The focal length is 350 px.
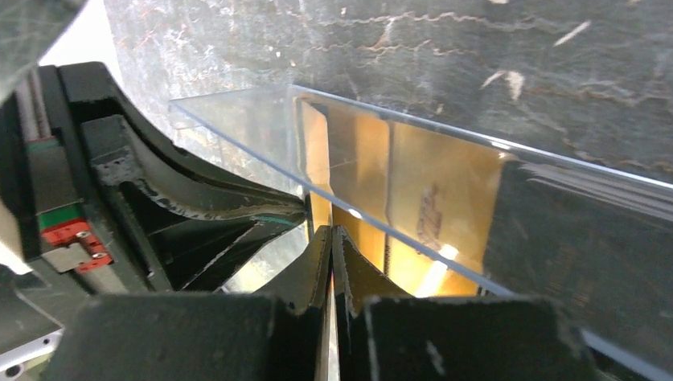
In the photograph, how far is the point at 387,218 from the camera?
0.15 meters

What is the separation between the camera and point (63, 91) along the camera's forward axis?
9.7 cm

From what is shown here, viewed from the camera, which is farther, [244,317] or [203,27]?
[203,27]

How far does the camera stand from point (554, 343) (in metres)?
0.03

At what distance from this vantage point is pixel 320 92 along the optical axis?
6.56 inches

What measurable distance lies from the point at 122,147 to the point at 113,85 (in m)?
0.03

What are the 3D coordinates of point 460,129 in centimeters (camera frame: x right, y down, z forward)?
(4.2, -2.0, 11.7)

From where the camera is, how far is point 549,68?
92mm

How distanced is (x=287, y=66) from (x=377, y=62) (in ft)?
0.21

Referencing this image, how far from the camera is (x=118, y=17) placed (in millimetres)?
409

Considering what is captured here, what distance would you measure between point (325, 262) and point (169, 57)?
302 millimetres

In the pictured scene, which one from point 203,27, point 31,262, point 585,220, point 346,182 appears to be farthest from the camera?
point 203,27

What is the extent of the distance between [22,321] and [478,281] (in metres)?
0.14

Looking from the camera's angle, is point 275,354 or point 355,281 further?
point 355,281

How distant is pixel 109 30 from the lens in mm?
465

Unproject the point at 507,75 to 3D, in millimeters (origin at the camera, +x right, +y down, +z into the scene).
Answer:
(50, -33, 100)

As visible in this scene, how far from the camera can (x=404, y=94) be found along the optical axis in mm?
130
